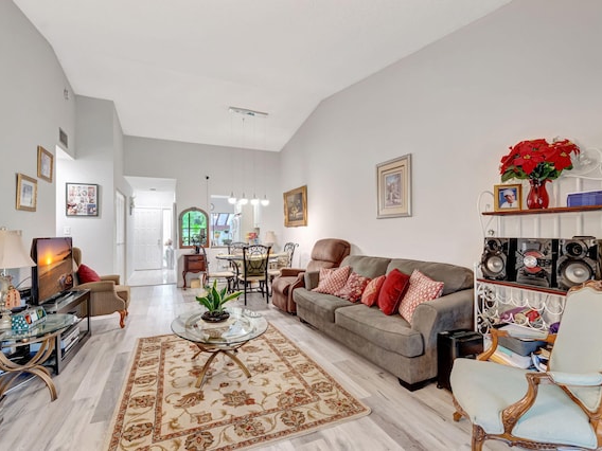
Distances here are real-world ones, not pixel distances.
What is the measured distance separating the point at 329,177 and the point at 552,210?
11.7ft

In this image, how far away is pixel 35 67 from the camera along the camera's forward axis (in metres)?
3.40

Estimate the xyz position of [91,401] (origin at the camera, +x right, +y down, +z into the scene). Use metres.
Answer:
(-1.58, 1.33, 2.29)

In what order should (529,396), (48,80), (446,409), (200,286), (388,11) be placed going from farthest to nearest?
(200,286)
(48,80)
(388,11)
(446,409)
(529,396)

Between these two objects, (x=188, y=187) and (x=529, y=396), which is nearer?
(x=529, y=396)

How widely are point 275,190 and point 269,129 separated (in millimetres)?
1687

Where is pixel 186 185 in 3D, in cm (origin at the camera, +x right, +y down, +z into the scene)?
(-265, -92, 701)

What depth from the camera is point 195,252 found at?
6.95 m

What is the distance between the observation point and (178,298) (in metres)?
5.80

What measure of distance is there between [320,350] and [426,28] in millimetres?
3477

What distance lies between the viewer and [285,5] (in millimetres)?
2841

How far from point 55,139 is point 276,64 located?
10.1 ft

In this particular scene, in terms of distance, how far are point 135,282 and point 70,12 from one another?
6.06 m

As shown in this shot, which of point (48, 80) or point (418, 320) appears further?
point (48, 80)

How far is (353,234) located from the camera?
472 centimetres

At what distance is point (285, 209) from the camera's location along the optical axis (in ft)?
23.6

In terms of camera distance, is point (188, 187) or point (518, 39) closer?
point (518, 39)

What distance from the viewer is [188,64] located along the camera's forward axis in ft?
13.0

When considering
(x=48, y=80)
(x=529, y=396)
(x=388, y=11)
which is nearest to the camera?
(x=529, y=396)

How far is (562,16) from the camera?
224cm

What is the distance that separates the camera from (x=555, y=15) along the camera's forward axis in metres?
2.27

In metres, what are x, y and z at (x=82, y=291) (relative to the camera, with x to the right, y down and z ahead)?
(-2.61, 0.79, 3.63)

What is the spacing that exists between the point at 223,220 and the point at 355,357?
7616 mm
